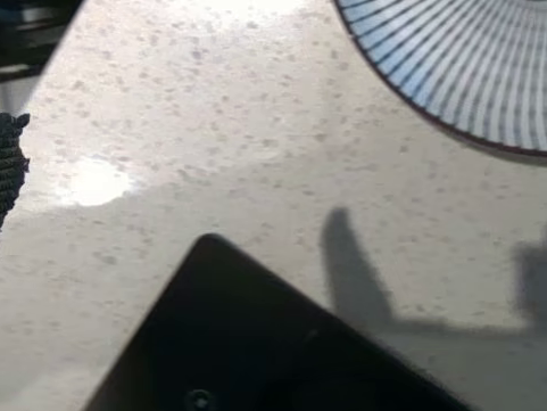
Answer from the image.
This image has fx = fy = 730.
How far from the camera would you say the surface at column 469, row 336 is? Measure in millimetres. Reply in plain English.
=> From the lens, the surface at column 469, row 336 is about 314 mm away.
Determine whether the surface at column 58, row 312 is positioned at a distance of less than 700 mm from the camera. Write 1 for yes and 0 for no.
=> 1
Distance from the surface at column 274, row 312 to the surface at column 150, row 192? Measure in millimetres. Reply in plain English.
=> As the crow flies, the surface at column 150, row 192 to the surface at column 274, row 312 is 77 mm.
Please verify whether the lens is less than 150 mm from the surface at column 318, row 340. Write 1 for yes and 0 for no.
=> 0
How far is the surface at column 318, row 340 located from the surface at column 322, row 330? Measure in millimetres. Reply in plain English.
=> The 3D distance between the surface at column 318, row 340 and the surface at column 322, row 330 comes to 5 mm.
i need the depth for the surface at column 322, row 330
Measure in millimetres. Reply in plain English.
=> The depth at the surface at column 322, row 330 is 320 mm.
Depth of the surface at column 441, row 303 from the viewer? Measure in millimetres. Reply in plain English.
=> The distance from the camera to the surface at column 441, row 303 comes out to 314 mm.
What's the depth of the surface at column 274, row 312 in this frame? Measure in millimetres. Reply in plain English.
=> Measured from the camera, the surface at column 274, row 312 is 323 mm away.
